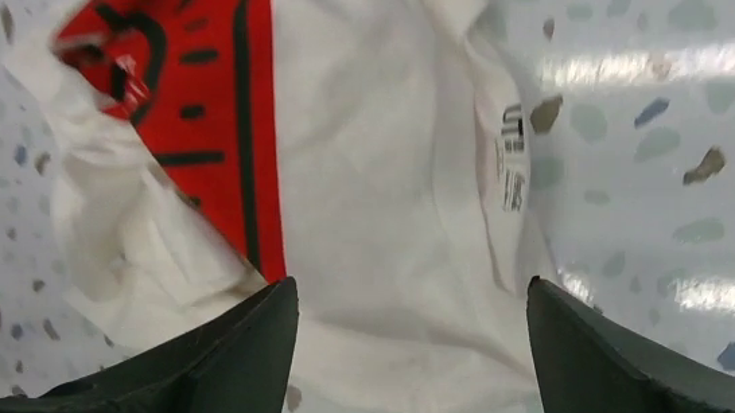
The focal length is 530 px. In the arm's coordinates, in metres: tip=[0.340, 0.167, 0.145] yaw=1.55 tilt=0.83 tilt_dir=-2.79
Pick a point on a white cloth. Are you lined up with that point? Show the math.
White cloth: at (415, 246)
Going straight down, the gripper lands at: (505, 236)
Error right in the picture ≈ -0.048 m
Error up in the picture ≈ -0.008 m
Picture right, in the arm's axes = (cos(yaw), sin(yaw)) = (cos(1.55), sin(1.55)) = (0.021, 1.000)
Picture up, in the arm's axes = (-sin(yaw), cos(yaw)) = (-1.000, 0.021)
Move = error right × picture right + error up × picture up = -0.048 × (0.021, 1.000) + (-0.008) × (-1.000, 0.021) = (0.007, -0.048) m
New position = tip + move = (0.340, 0.167) + (0.007, -0.048) = (0.347, 0.119) m
Distance to move = √(0.007² + (-0.048)²) = 0.049 m
Lined up (within 0.02 m)? 0.049 ≥ 0.02, so no
